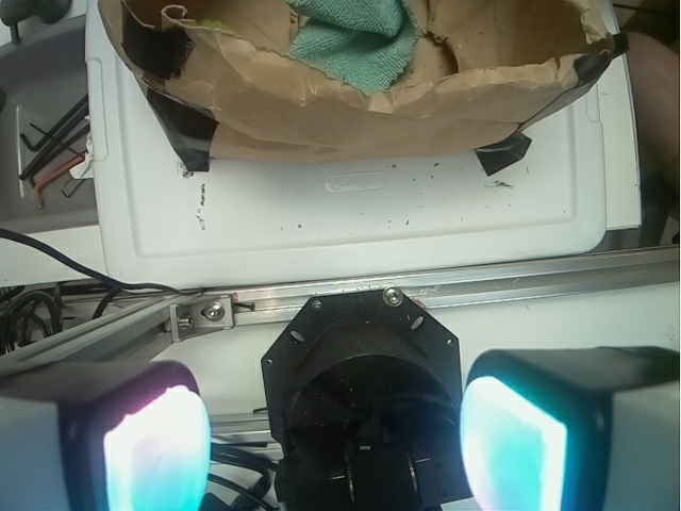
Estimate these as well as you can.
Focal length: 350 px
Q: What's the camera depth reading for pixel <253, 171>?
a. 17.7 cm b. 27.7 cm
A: b
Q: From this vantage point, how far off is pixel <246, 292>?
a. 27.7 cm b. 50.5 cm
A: a
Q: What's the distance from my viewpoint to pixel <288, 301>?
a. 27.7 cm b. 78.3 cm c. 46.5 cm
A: a
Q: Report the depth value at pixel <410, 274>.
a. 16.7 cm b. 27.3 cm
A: b
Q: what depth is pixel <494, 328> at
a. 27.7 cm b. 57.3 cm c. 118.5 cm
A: a
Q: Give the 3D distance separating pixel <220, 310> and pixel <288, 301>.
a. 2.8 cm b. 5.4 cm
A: b
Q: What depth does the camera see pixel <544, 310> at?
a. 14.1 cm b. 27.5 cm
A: b
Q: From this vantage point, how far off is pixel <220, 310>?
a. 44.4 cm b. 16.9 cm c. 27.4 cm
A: c
